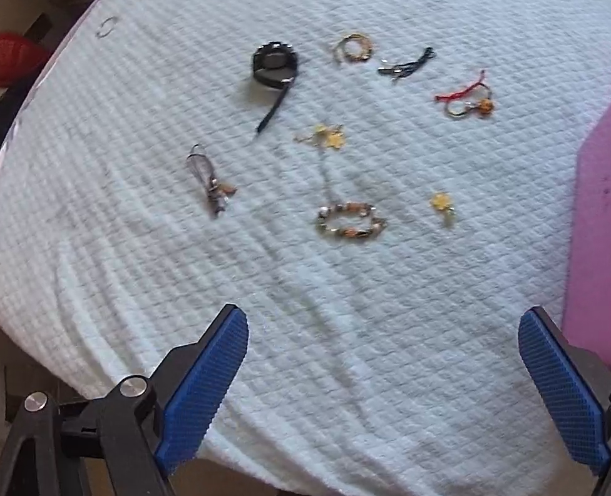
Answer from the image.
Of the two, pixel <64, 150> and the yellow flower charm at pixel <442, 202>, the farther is pixel <64, 150>.
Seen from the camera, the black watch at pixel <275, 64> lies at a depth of 509 mm.
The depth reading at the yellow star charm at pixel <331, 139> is 470 mm.
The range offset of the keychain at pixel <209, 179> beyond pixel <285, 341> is 64 mm.
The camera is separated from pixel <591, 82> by 435 mm.
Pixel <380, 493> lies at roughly 358 mm from the camera.
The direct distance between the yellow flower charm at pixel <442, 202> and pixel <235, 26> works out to 438 mm.
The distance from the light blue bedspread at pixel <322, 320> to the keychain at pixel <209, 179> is 228 mm.
